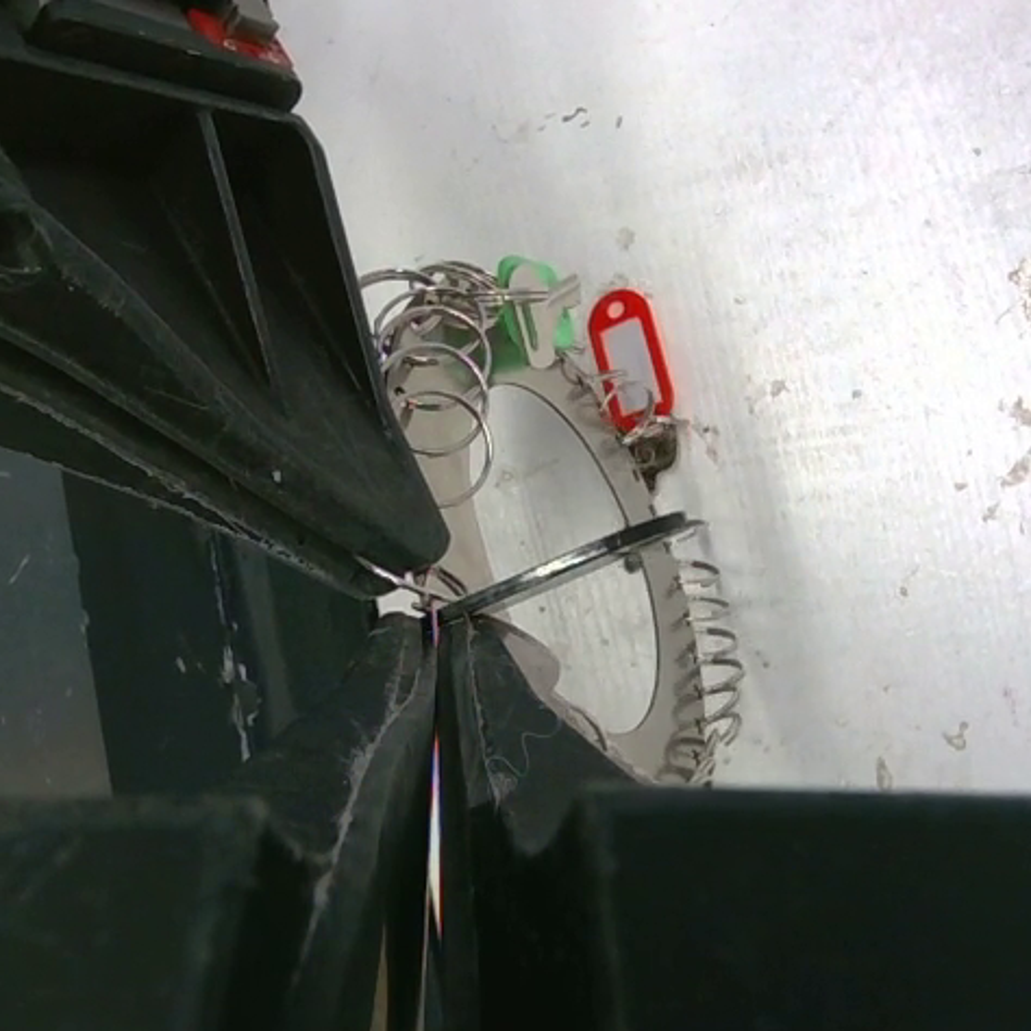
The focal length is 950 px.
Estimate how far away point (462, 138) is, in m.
0.337
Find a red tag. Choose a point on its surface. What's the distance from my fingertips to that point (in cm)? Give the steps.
Where the fingertips would meet: at (435, 636), depth ~ 14.9 cm
Red tag: at (625, 336), depth ~ 31.3 cm
Forward = object depth - fingertip depth = 31.3 - 14.9 = 16.4 cm
Right of the fingertips ~ 6.0 cm
Down from the fingertips ~ -7.9 cm
Straight-line distance = sqrt(forward**2 + right**2 + down**2) = sqrt(16.4**2 + 6.0**2 + (-7.9)**2) = 19.2 cm
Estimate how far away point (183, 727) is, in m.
0.379
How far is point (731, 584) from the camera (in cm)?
29.9
